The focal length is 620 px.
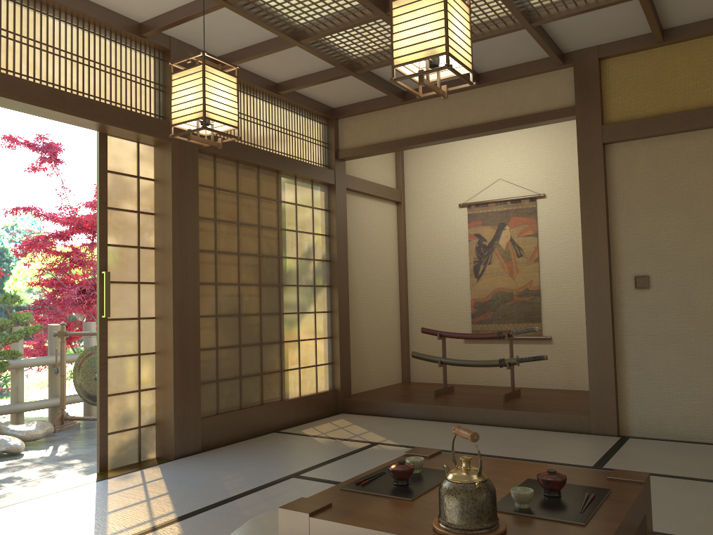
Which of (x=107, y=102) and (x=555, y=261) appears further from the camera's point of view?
(x=555, y=261)

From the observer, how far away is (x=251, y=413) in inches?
198

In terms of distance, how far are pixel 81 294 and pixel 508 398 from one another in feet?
17.0

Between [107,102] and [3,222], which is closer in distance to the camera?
[107,102]

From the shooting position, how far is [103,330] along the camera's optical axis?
4104mm

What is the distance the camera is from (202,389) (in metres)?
4.67

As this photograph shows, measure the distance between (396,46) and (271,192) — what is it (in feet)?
11.0

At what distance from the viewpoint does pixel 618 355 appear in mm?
4746

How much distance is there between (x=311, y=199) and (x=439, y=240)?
181cm

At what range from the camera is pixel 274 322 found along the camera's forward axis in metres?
5.40

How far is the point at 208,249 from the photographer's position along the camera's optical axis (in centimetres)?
480

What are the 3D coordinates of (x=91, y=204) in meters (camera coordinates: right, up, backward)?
(-3.04, 0.73, -7.14)

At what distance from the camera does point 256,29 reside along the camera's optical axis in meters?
4.41

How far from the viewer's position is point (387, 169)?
283 inches

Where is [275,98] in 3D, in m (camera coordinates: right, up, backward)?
(-0.72, 1.51, -5.58)

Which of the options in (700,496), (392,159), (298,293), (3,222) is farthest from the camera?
(3,222)

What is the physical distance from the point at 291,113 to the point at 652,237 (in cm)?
326

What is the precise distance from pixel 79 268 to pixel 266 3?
20.8ft

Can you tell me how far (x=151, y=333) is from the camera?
14.6 feet

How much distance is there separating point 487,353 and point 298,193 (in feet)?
8.87

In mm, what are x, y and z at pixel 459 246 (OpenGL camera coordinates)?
(1151, 235, -6948)

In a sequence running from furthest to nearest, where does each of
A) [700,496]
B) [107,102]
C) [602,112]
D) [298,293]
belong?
1. [298,293]
2. [602,112]
3. [107,102]
4. [700,496]

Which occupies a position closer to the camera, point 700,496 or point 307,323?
point 700,496
